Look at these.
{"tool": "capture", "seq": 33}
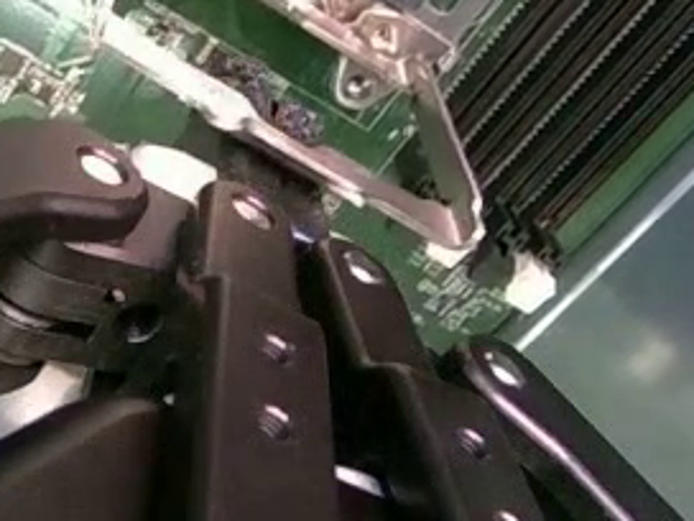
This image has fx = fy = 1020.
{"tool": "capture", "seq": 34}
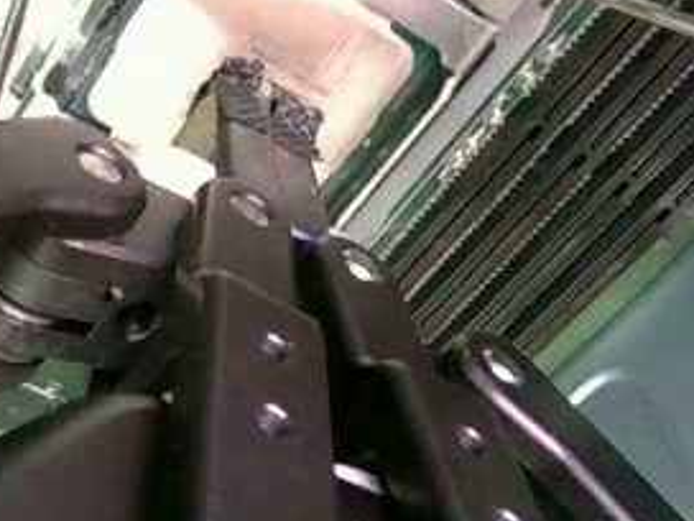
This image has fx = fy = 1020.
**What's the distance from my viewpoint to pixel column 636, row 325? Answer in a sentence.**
Pixel column 636, row 325 appears at a camera distance of 20.8 centimeters.

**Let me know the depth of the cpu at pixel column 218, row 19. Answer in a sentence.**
In camera coordinates, the cpu at pixel column 218, row 19 has a depth of 15.9 centimeters.

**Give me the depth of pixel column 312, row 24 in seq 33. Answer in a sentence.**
Pixel column 312, row 24 in seq 33 appears at a camera distance of 18.8 centimeters.

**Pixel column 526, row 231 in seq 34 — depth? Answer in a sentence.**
The camera depth at pixel column 526, row 231 in seq 34 is 19.5 centimeters.

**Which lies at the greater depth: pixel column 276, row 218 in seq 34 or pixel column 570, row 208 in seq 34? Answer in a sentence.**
Between pixel column 276, row 218 in seq 34 and pixel column 570, row 208 in seq 34, the one lying at greater depth is pixel column 570, row 208 in seq 34.

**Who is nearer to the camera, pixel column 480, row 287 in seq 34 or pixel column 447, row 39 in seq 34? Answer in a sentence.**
Out of pixel column 480, row 287 in seq 34 and pixel column 447, row 39 in seq 34, closest to the camera is pixel column 447, row 39 in seq 34.

